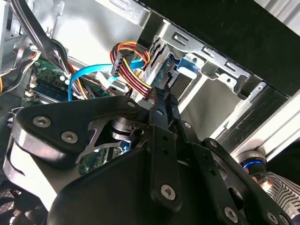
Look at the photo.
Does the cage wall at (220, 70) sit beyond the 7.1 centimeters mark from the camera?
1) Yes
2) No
1) Yes
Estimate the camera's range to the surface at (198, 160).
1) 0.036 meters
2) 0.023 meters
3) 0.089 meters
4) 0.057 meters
3) 0.089 meters
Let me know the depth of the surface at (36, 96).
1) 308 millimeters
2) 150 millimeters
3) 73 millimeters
1) 308 millimeters
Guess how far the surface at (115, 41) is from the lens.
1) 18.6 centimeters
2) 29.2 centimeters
2) 29.2 centimeters
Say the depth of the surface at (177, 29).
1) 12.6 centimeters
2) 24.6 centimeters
1) 12.6 centimeters
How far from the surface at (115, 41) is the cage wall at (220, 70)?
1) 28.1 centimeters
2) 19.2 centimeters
2) 19.2 centimeters
